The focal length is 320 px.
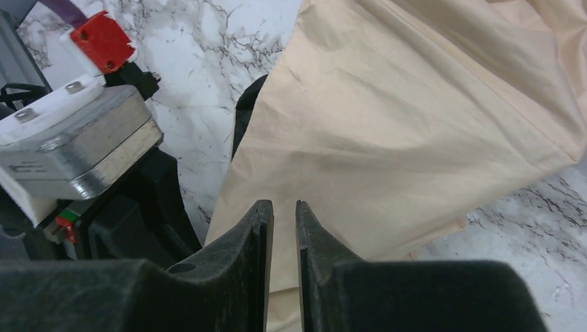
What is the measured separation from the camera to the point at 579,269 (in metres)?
0.178

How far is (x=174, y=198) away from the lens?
0.189 m

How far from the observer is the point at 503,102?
5.32 inches

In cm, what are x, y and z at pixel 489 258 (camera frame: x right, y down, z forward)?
(12.3, 5.8, 19.5)

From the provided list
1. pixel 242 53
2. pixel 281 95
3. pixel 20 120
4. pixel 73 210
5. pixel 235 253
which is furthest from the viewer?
pixel 242 53

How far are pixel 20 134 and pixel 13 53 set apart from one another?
0.477 m

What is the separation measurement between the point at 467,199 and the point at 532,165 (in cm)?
2.9

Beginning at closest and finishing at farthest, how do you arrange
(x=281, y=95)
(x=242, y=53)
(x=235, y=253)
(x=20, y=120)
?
(x=235, y=253) → (x=20, y=120) → (x=281, y=95) → (x=242, y=53)

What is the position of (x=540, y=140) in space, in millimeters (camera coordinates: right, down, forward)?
(105, -11, 132)

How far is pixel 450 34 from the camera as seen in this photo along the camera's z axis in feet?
0.471

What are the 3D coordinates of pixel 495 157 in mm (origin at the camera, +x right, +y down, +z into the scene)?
(90, -4, 139)

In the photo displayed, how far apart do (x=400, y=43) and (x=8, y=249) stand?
46.3cm

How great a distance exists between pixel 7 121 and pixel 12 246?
1.164 feet

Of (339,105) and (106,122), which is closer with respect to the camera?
(106,122)

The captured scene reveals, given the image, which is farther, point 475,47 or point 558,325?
point 558,325

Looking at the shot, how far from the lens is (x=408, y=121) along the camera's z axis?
148mm

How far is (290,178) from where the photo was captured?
0.171 m

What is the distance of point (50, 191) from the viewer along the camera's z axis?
0.385 feet

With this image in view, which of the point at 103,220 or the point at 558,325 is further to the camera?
the point at 558,325

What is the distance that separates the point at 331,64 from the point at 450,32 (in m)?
0.056

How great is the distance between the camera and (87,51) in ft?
0.390

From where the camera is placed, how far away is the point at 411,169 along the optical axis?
15.2 centimetres

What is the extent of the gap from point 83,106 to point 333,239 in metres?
0.098
